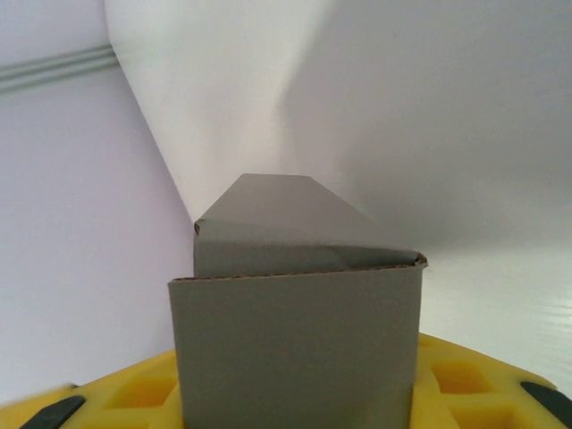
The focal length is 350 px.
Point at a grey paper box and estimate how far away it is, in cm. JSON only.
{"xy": [297, 313], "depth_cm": 5.7}
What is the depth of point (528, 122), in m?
0.102
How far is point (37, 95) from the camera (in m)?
0.625
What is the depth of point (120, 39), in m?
0.577
